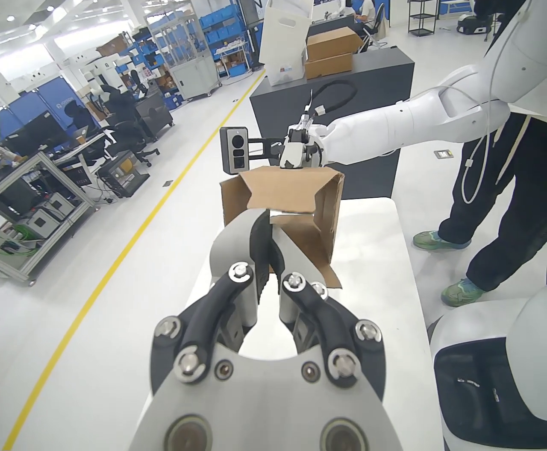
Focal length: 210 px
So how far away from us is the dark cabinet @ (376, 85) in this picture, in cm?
I'd say 85.8 cm.
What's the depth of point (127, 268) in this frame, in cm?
I'd estimate 175.3 cm.
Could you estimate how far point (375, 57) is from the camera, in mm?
Its depth is about 921 mm.
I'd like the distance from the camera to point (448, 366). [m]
0.634 m from the camera.
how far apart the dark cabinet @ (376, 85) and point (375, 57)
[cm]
Straight line: 20.7 cm.
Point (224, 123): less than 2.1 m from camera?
No.
